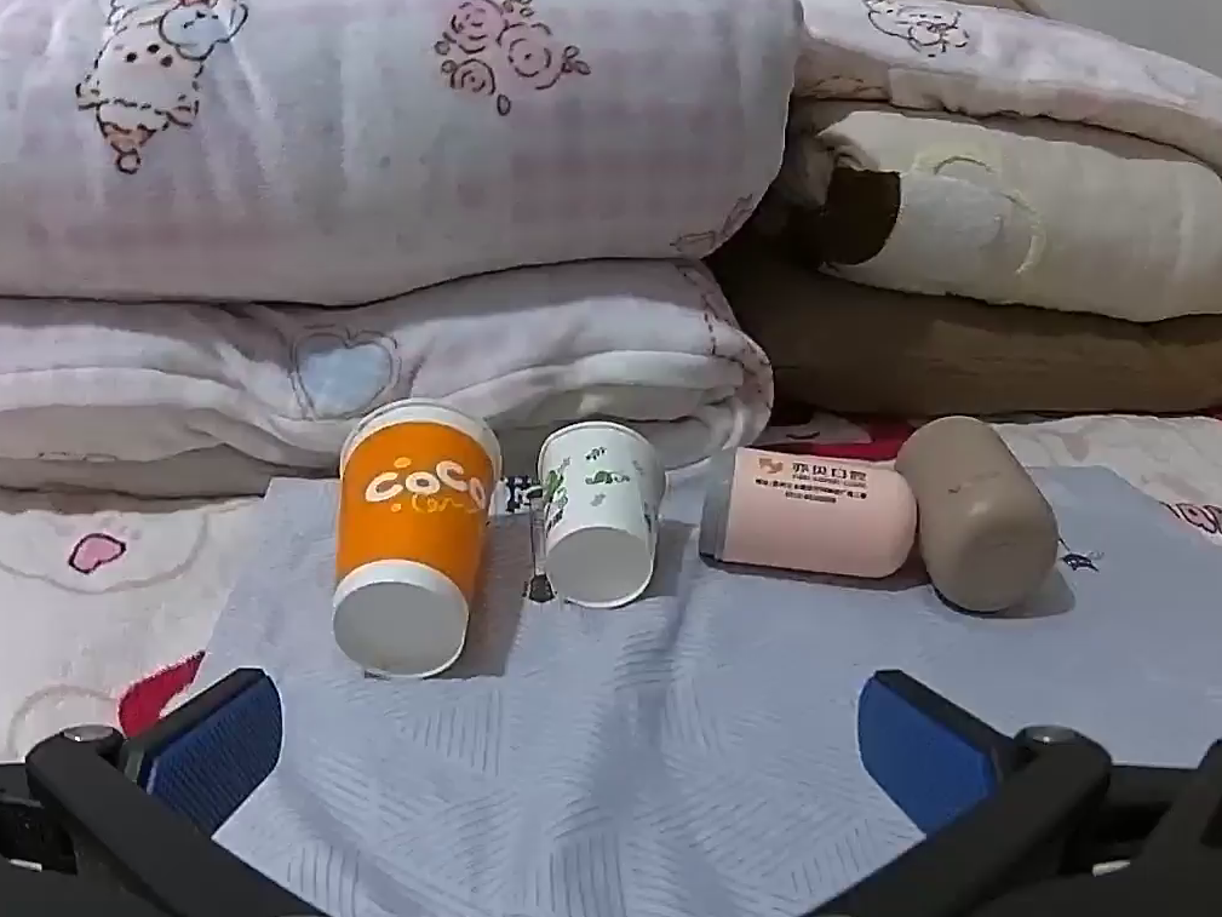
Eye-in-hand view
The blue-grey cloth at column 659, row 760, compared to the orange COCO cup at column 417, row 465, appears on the right side in the image.
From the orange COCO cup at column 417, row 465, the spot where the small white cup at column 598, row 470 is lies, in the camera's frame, 9 centimetres to the right, 0 centimetres down and 2 centimetres forward.
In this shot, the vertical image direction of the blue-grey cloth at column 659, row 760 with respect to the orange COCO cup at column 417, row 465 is down.
